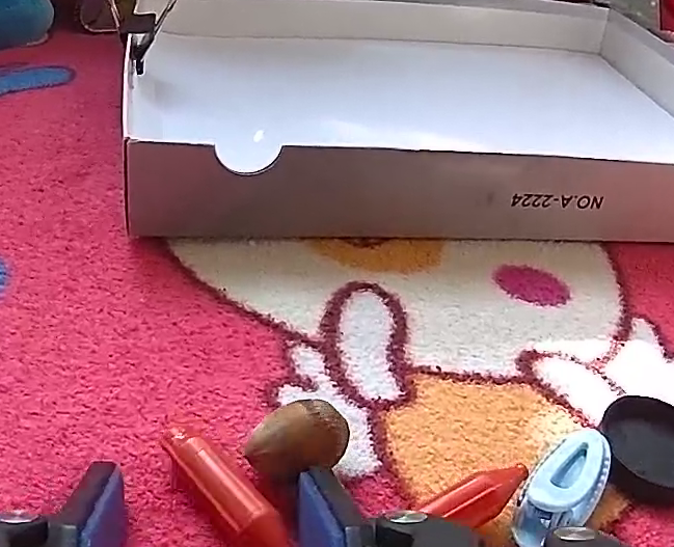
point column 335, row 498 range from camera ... 12.2 cm
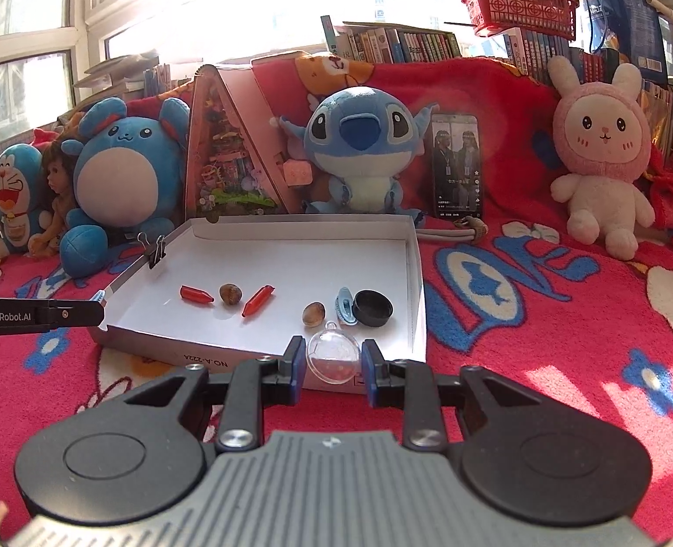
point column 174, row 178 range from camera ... 43.7 cm
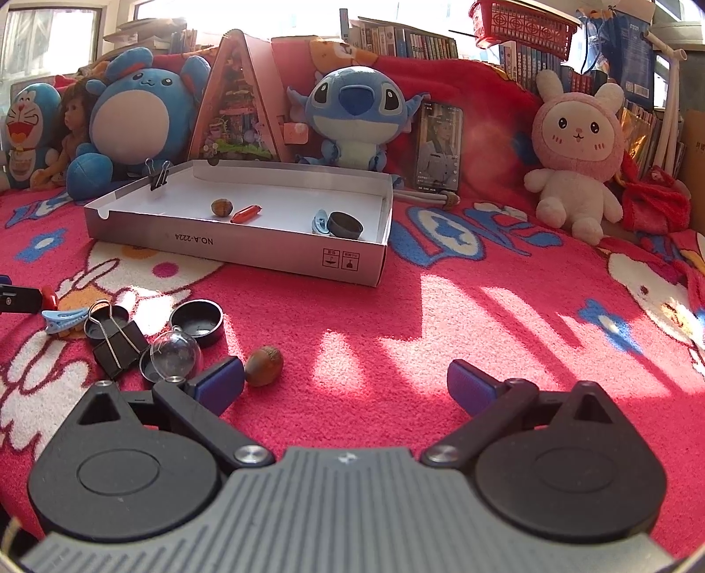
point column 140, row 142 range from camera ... 41.7 cm
